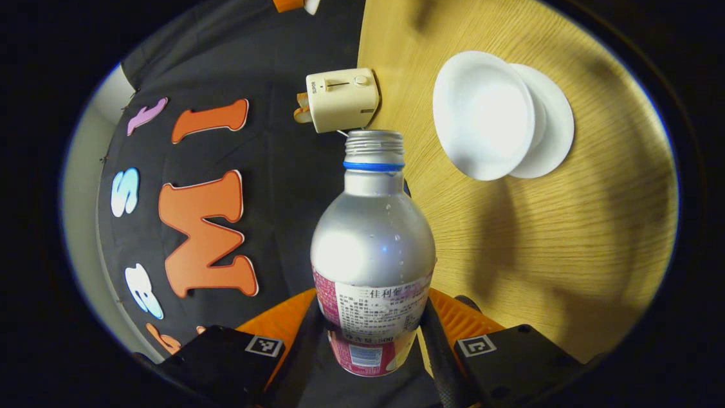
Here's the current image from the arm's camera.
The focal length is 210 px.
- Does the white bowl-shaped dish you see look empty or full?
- The white dish looks empty.
- I need to know which is nearer the camera, the bottle at <372, 241> or the spot at pixel <197, 240>. Use a full sentence.
- Between the spot at pixel <197, 240> and the bottle at <372, 241>, the nearer to the camera turns out to be the bottle at <372, 241>.
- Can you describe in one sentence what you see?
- My orange-and-black gripper is holding a silver bottle with a pink label, with a cream toaster and white dishes on a wooden surface and colorful letters on a black backdrop.
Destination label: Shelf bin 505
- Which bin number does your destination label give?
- Bin 505
- Depth to the cream toaster at <342, 99>, please. Round it. Use a full sentence.
- In this image, the depth of the cream toaster at <342, 99> is roughly 13 inches.
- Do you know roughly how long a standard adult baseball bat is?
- About 85 centimeters
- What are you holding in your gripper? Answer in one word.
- Bottle
